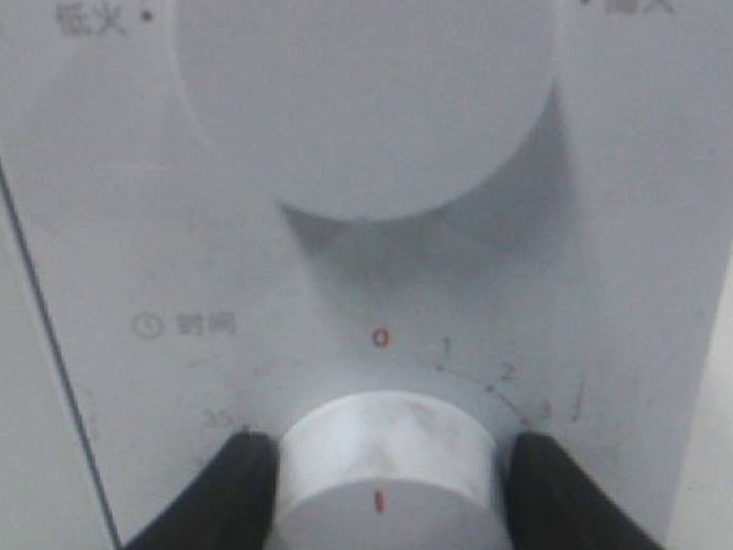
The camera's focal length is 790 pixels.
When the larger power knob seen at <364, 67> and the spot at pixel <323, 507> are compared by camera distance, the farther is the spot at pixel <323, 507>.
The larger power knob seen at <364, 67> lies at a distance from the spot at pixel <307, 536> of about 6.4 cm.
The picture puts the spot at pixel <307, 536> at a depth of 10.8 cm.
From the lens, the spot at pixel <92, 301> is about 11.0 cm away.
Ranking the spot at pixel <656, 105> and the spot at pixel <274, 408> by depth, the farther comes out as the spot at pixel <274, 408>.
The distance separating the spot at pixel <274, 408> and the spot at pixel <512, 506> is roughly 3.7 cm.
The z-distance from the camera to the spot at pixel <119, 105> is 9.5 cm.
From the lens, the spot at pixel <512, 506> is about 11.3 cm away.
